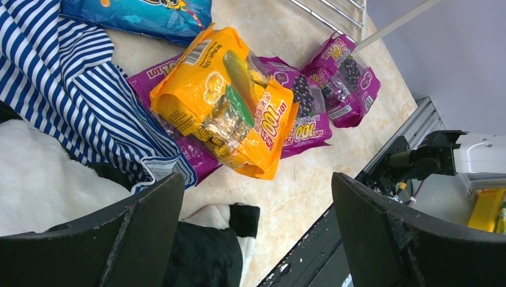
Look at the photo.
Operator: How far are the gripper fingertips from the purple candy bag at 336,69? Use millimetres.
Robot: 387 millimetres.
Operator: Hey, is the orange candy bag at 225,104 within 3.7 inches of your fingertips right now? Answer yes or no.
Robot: No.
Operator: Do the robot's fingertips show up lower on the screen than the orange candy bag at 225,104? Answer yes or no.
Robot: Yes.
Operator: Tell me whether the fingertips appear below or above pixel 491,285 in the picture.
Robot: Above.
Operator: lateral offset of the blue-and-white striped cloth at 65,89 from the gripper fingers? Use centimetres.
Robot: 22.2 centimetres left.
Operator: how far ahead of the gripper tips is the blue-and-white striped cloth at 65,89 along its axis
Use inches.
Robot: 6.1 inches.
